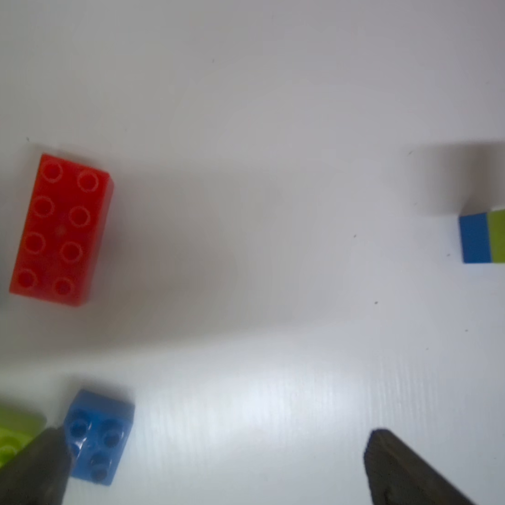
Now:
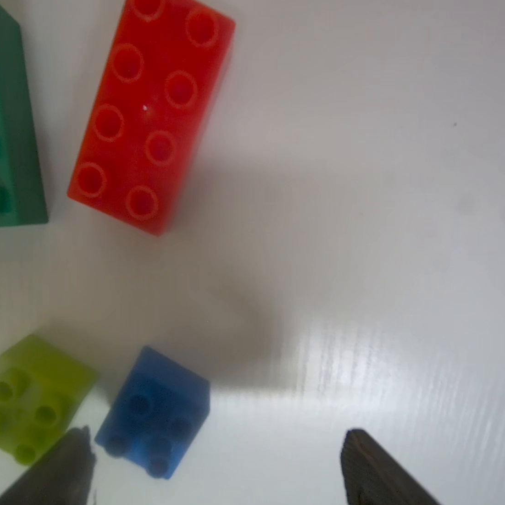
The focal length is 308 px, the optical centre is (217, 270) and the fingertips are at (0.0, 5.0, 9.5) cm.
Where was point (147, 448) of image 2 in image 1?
[89, 463]
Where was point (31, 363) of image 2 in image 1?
out of view
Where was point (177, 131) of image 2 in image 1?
[80, 240]
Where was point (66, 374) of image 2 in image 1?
[18, 423]
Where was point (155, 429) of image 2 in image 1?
[93, 447]
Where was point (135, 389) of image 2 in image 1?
[74, 420]
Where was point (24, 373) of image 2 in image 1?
out of view
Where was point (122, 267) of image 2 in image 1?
[54, 334]
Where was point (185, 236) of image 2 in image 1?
[99, 303]
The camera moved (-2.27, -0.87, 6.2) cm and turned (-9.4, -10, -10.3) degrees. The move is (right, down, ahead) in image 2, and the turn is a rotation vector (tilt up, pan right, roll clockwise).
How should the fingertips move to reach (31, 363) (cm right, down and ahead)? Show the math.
Match in image 1: out of view, so can't triangulate
Depth by eye ~ 11.3 cm
Right of the camera ~ -6.8 cm
Down from the camera ~ 3.2 cm
From the fingertips = (right, down, depth) - fingertips = (-6.8, 3.2, 11.3) - (0.0, 5.0, 9.5) = (-6.8, -1.8, 1.8) cm
Is that point where the fingertips would close? no
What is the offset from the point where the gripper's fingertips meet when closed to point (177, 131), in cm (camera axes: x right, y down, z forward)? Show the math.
Match in image 1: (80, 240)
Lens distortion: small, but non-square pixels can throw off triangulation
Depth by eye ~ 9.6 cm
Right of the camera ~ -1.2 cm
Down from the camera ~ -4.0 cm
From the fingertips = (right, down, depth) - fingertips = (-1.2, -4.0, 9.6) - (0.0, 5.0, 9.5) = (-1.2, -9.0, 0.1) cm
Is that point where the fingertips would close? no
